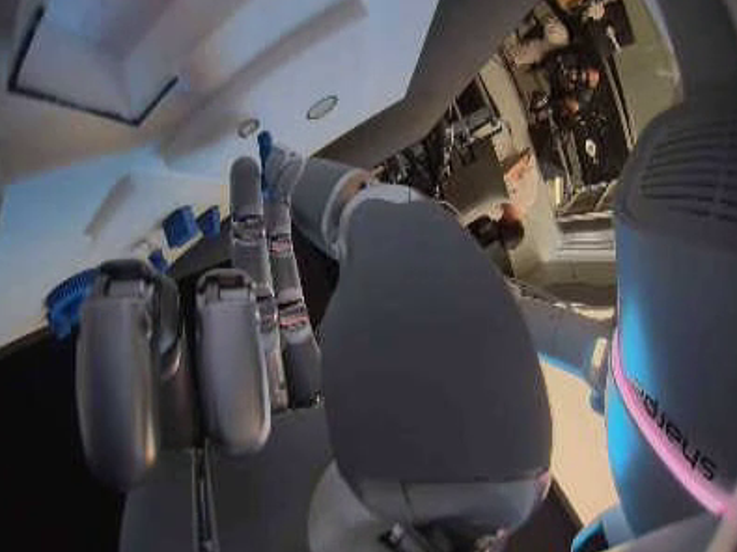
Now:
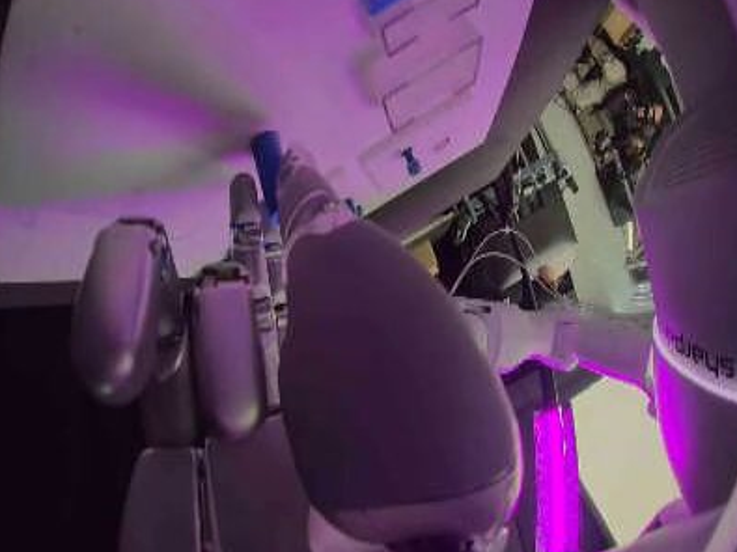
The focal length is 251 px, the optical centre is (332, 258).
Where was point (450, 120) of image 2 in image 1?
[331, 64]
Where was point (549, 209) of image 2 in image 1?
[481, 164]
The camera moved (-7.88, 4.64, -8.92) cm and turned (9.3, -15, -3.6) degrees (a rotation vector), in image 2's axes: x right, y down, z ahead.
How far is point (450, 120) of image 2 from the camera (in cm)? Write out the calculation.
Match in image 1: (331, 64)
Lens distortion: too large to triangulate
Estimated depth: about 21.5 cm
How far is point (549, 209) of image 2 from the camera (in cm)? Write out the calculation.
Match in image 1: (481, 164)
Lens distortion: too large to triangulate
Estimated depth: about 123.2 cm
